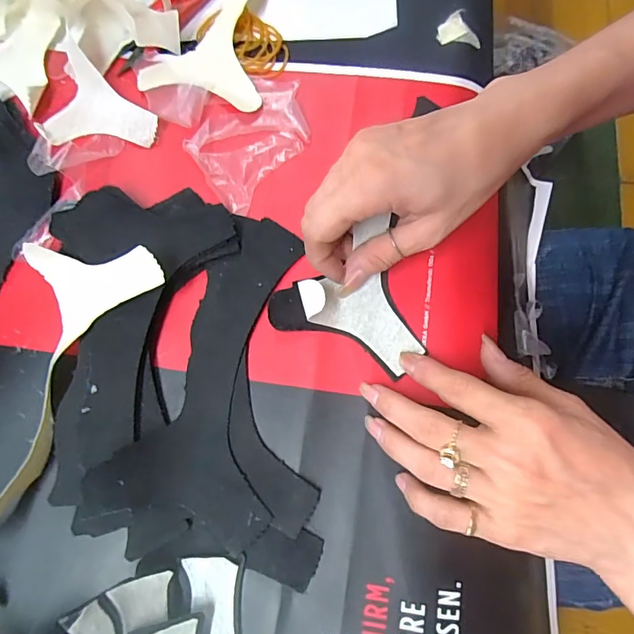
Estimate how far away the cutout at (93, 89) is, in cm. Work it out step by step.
Edges: (68, 29), (67, 142)
True size: about 7.9 cm
Size in the image = sqrt((68 - 67)^2 + (142 - 29)^2) = 113 px
Focal length: about 450 px
Distance = focal length * true size / size in the image = 450 * 7.9 / 113 = 31.5 cm
